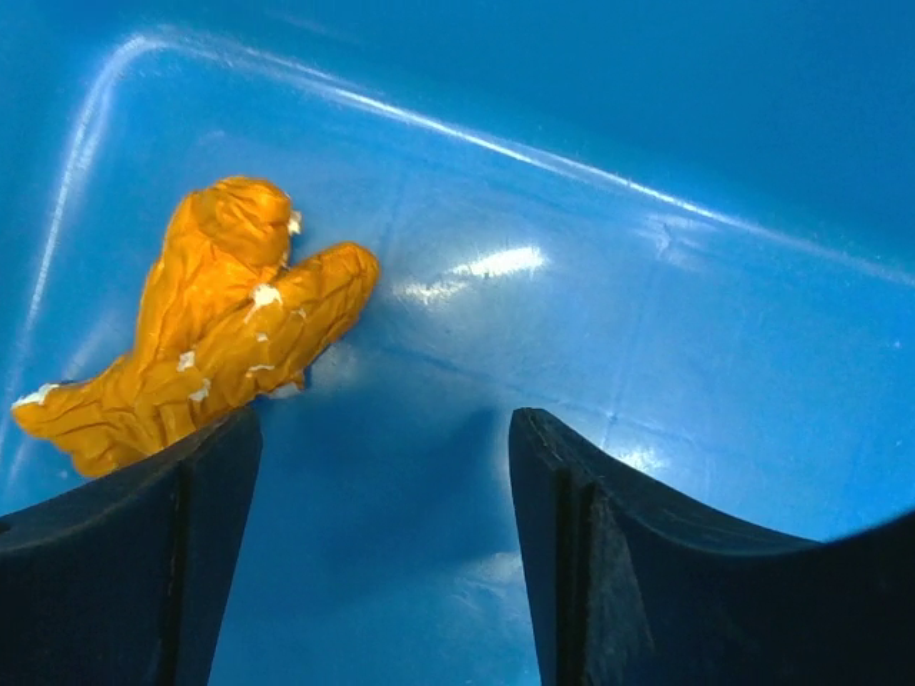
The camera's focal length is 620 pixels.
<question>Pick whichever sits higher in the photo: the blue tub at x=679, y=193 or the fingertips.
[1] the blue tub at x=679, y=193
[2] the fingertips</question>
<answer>1</answer>
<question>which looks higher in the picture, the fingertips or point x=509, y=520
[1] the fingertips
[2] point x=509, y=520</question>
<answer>1</answer>
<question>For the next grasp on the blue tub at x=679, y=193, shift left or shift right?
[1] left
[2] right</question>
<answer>2</answer>
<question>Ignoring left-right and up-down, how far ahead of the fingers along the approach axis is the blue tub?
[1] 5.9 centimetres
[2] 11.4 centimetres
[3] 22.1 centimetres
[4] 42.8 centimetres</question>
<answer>1</answer>
